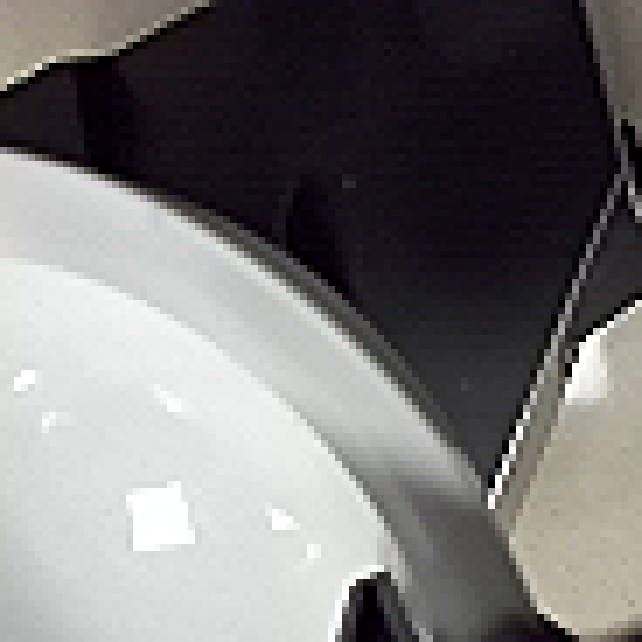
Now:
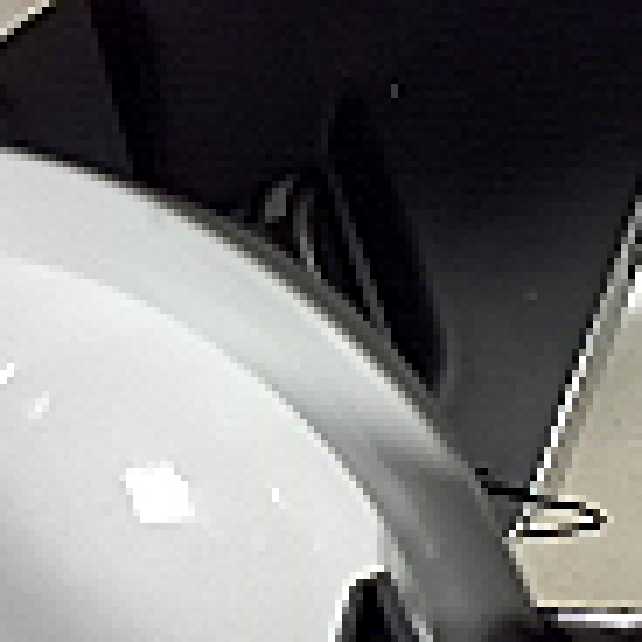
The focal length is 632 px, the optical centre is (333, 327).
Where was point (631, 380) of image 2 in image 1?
[572, 472]
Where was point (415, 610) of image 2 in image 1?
on the gripper
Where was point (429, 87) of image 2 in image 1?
[380, 182]
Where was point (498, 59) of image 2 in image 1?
[445, 163]
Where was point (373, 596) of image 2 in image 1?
on the gripper
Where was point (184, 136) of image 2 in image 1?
hidden
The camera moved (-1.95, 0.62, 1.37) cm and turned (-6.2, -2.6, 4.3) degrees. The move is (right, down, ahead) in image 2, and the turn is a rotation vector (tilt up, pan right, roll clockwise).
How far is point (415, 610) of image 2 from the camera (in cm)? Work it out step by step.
Match in image 1: it moves with the camera, so can't triangulate
Depth by eye ≈ 10.9 cm
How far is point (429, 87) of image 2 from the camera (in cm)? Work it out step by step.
Match in image 1: (380, 182)
Lens distortion: small
Corrected for the turn = (380, 182) rotated by (6.2, 2.6, -4.3) degrees = (397, 103)
Disparity in x = 397 − 429 = -32 px
Pixels from centre = 397 − 333 = 64 px
Depth = (focal length × move right − pixels from centre × move ahead) ÷ disparity = (632 × (-1.95) − 64 × 1.37) ÷ (-32) = (-1232.4 − 87.68) ÷ (-32) = -1320.08 ÷ (-32) = 41.3 cm
